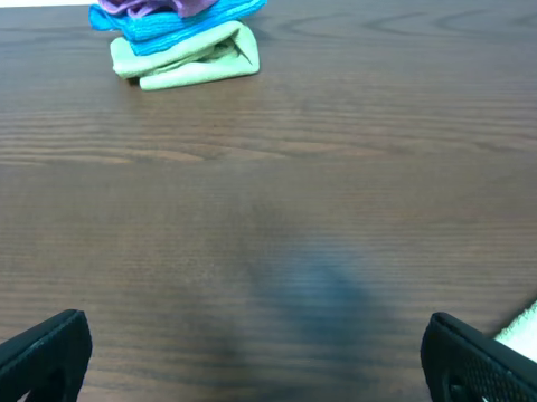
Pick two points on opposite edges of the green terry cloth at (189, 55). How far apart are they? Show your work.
True size ≈ 15.1 cm
Edges: (113, 67), (256, 46)
Size in the image = √((256 − 113)² + (67 − 46)²) = 145 px
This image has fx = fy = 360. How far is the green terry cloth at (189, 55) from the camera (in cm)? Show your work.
Depth = focal length × true size / size in the image = 360 × 15.1 / 145 = 37.5 cm
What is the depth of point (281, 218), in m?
0.273
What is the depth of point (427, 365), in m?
0.093
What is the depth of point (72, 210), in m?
0.283
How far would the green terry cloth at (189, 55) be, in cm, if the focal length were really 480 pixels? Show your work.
Depth = focal length × true size / size in the image = 480 × 15.1 / 145 = 50.0 cm
